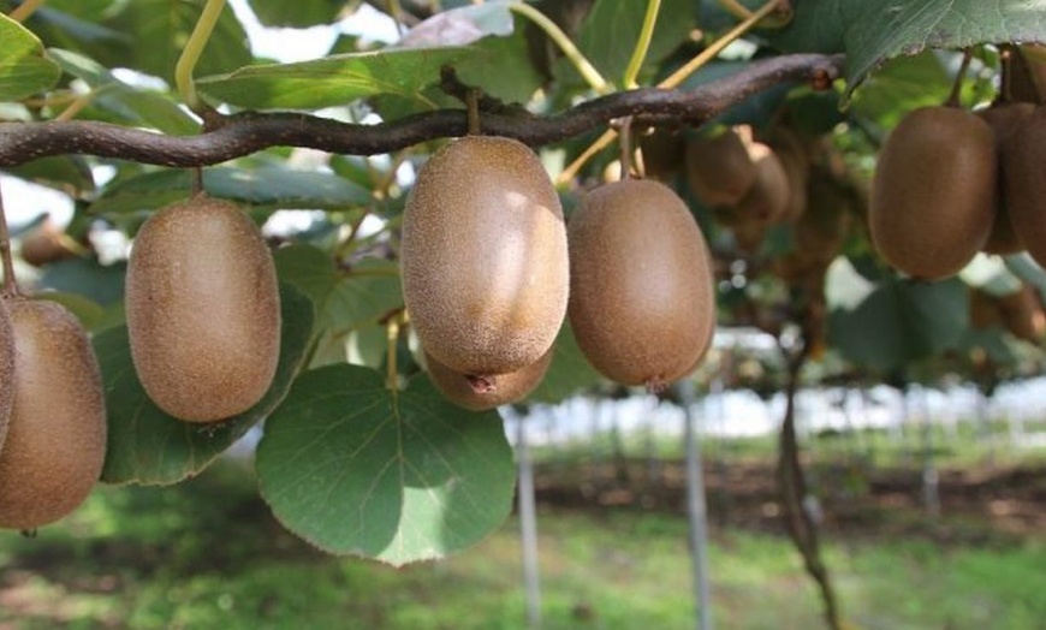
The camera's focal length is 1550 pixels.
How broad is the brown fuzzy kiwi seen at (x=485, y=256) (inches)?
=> 1.8 inches.
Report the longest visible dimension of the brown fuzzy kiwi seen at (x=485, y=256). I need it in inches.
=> 2.6 inches.
